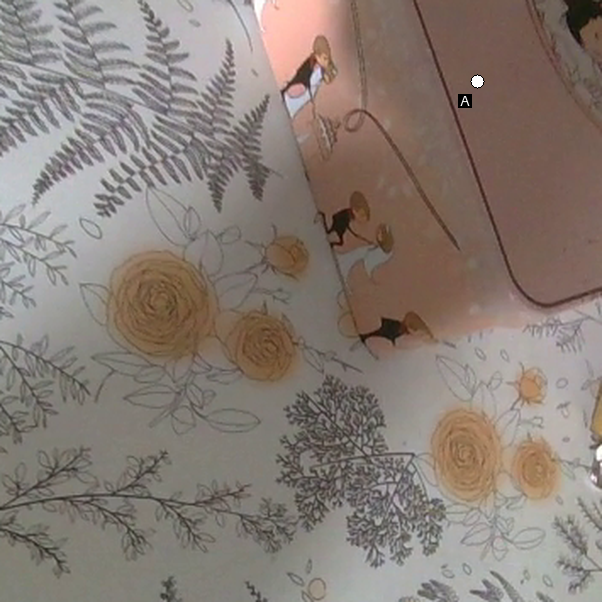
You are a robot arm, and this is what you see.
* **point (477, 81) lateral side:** Right.
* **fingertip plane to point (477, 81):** 0.160 meters.
